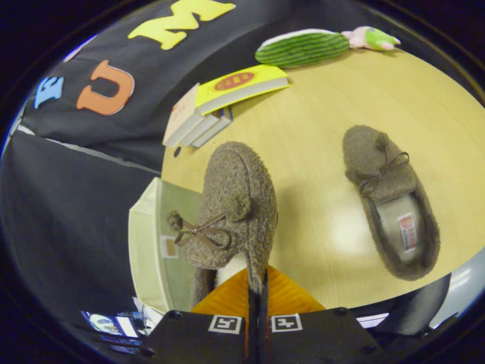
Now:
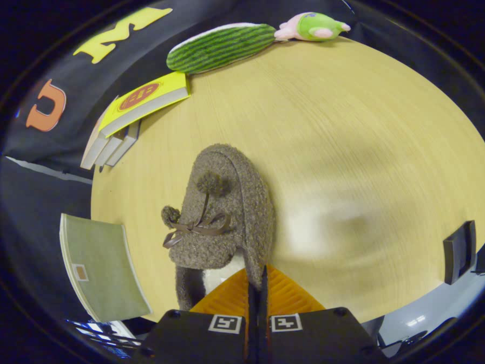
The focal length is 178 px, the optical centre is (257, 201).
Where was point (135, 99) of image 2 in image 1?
[231, 83]
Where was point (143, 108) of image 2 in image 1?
[245, 91]
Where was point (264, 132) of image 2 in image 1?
[379, 116]
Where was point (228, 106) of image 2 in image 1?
[338, 95]
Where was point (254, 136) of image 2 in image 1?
[372, 118]
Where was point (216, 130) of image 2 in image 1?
[336, 112]
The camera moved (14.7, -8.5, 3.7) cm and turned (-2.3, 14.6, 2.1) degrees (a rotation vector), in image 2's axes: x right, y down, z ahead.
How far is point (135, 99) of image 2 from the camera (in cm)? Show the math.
Match in image 1: (231, 83)
Lens distortion: too large to triangulate
Estimated depth ≈ 32.1 cm
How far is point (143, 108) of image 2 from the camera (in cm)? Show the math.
Match in image 1: (245, 91)
Lens distortion: too large to triangulate
Estimated depth ≈ 32.1 cm
